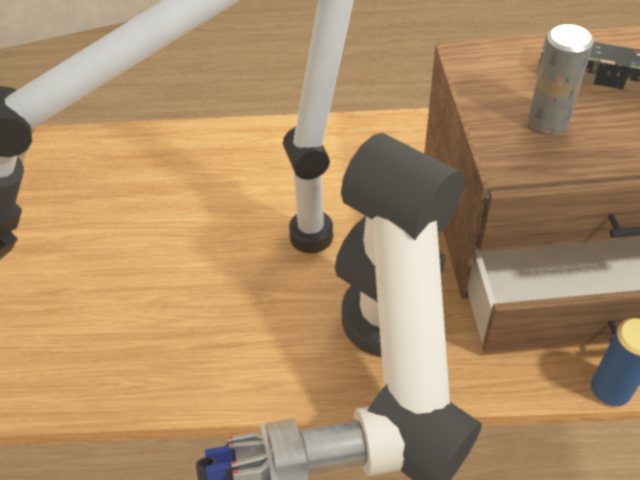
Prompt: Which is more close to camera, the point at (413, 78) or the can @ (619, 366)? Reply in plain English.
Response: It looks like the can @ (619, 366) is nearer.

Prompt: Which is more close to camera, the point at (615, 372) or the point at (461, 269)? Reply in plain English.
Response: It looks like the point at (615, 372) is nearer.

Prompt: Which is more close to camera, the point at (522, 41) or the point at (147, 79)? Reply in plain English.
Response: It looks like the point at (522, 41) is nearer.

Prompt: Which is more close to camera, the point at (184, 442) or the point at (438, 326)? Reply in plain English.
Response: It looks like the point at (438, 326) is nearer.

